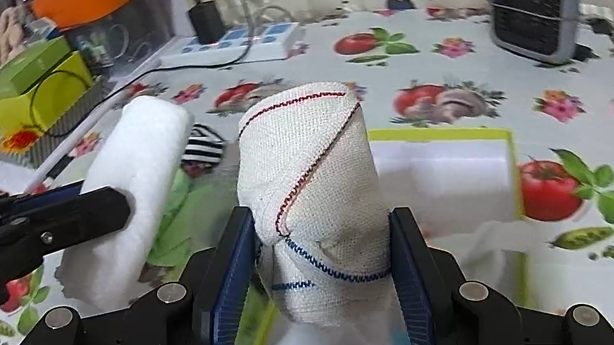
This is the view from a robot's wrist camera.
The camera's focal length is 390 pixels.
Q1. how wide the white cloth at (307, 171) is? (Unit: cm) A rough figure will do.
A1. 4 centimetres

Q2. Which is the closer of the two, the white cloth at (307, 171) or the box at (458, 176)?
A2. the white cloth

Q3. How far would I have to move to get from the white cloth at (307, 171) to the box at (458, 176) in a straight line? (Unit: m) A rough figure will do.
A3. 0.23 metres

